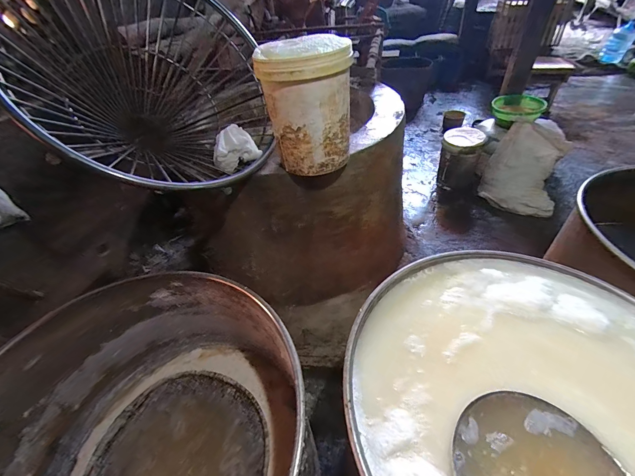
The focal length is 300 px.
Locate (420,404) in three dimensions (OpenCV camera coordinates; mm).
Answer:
(214, 348, 627)

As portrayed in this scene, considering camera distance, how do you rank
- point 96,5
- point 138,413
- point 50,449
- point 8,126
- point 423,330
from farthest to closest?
point 8,126 → point 96,5 → point 138,413 → point 50,449 → point 423,330

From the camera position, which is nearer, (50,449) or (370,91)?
(50,449)

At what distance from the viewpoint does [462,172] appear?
2.322 meters

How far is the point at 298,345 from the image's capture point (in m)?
1.409

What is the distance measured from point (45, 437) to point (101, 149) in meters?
0.881

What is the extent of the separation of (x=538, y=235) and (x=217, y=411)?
7.674ft

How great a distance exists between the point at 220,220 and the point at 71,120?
601mm

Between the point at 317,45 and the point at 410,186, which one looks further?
the point at 410,186

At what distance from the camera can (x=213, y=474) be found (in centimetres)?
88.8

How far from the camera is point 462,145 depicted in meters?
2.185

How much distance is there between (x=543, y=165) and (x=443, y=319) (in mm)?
1958

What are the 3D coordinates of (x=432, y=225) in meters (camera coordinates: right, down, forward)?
(0.804, -0.087, 2.107)

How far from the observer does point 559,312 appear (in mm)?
723

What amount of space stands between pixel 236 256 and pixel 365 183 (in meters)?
0.719

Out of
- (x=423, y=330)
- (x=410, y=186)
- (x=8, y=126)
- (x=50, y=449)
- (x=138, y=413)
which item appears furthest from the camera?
(x=410, y=186)

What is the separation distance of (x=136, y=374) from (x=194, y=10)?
1472mm

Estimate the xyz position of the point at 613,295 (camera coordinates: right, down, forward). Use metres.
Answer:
(0.734, 0.143, 0.750)

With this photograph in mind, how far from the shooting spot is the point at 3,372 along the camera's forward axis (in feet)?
2.389

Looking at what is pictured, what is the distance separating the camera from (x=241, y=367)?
1.107 metres

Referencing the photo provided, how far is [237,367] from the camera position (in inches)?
43.68

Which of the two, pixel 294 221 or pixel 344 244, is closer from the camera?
pixel 294 221

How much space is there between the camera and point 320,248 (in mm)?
1400
